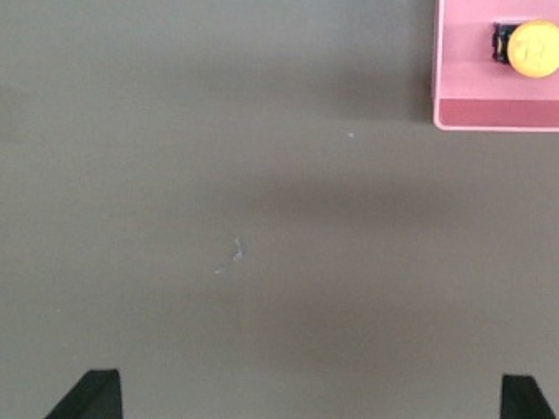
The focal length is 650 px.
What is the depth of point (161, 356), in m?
0.58
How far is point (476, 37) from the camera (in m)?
0.52
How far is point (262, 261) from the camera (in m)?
0.56
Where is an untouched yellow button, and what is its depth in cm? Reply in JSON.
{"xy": [539, 44], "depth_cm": 43.5}
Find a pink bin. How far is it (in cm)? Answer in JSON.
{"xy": [479, 95], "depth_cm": 52.8}
